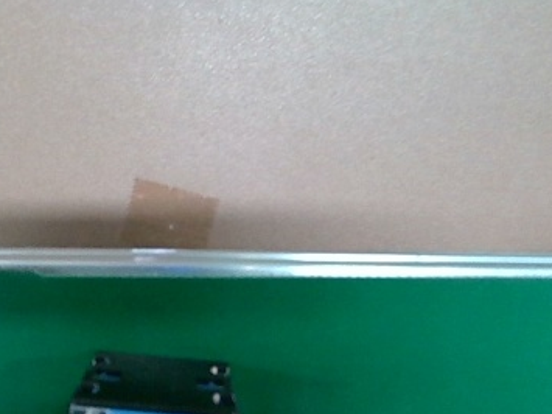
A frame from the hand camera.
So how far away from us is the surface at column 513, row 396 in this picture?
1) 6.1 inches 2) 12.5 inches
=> 1) 6.1 inches
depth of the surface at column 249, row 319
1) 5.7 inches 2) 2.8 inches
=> 1) 5.7 inches
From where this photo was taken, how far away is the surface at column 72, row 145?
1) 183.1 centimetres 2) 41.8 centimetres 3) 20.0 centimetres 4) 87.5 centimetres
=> 3) 20.0 centimetres
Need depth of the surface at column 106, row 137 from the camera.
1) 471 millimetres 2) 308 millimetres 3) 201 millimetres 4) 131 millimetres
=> 3) 201 millimetres
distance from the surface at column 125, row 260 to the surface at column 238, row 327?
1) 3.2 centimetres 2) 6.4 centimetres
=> 1) 3.2 centimetres
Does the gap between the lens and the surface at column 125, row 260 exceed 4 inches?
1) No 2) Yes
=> 2) Yes
